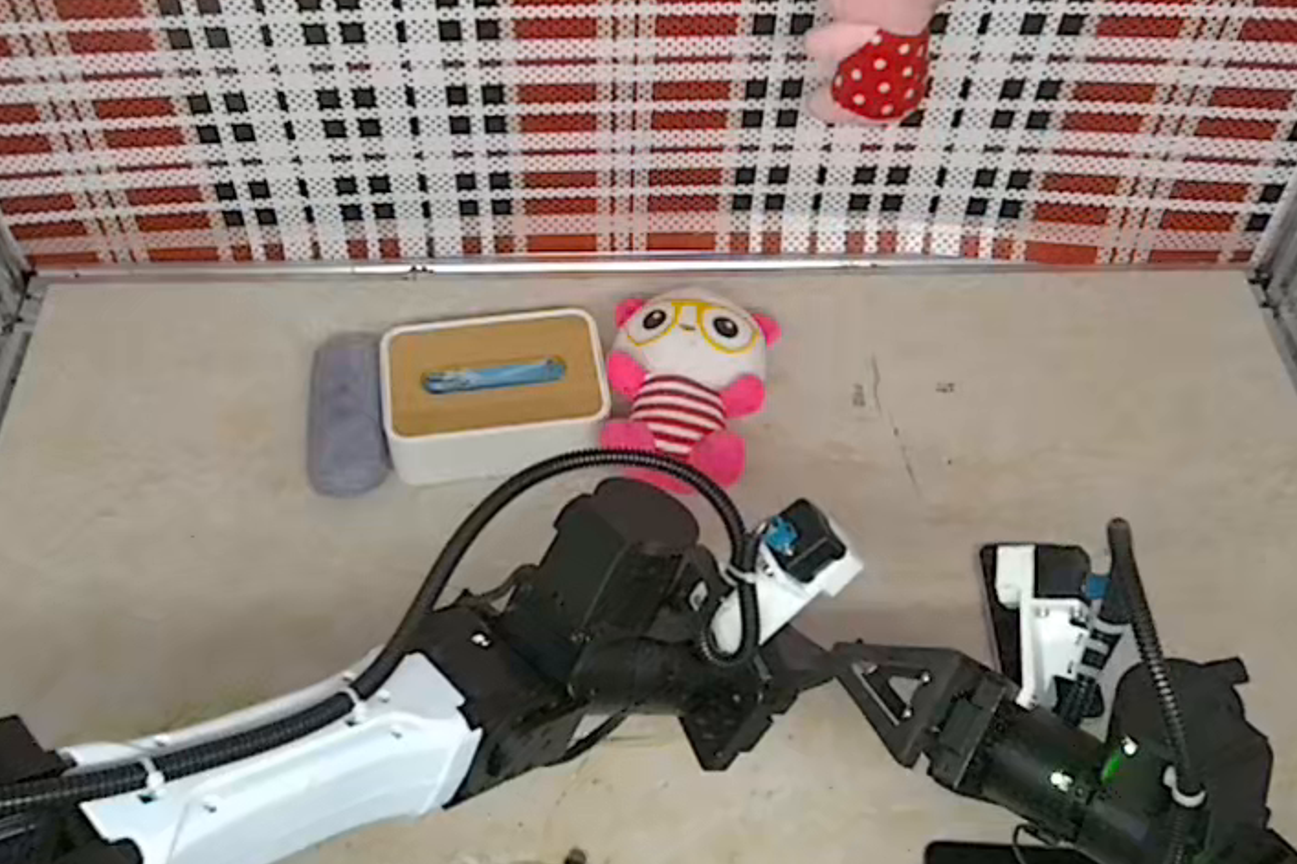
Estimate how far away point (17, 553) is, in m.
1.06
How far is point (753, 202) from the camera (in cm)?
126.0
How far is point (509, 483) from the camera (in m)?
0.70
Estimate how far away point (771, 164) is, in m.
1.22
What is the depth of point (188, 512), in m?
1.08
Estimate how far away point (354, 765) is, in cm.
54.3
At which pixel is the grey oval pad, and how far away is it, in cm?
(349, 454), 107.3 cm
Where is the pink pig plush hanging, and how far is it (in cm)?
(872, 59), 99.4 cm
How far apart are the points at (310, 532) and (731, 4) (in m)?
0.54
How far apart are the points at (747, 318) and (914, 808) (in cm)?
41.0
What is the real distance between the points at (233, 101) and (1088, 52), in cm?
71.8
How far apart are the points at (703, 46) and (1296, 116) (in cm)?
51.4
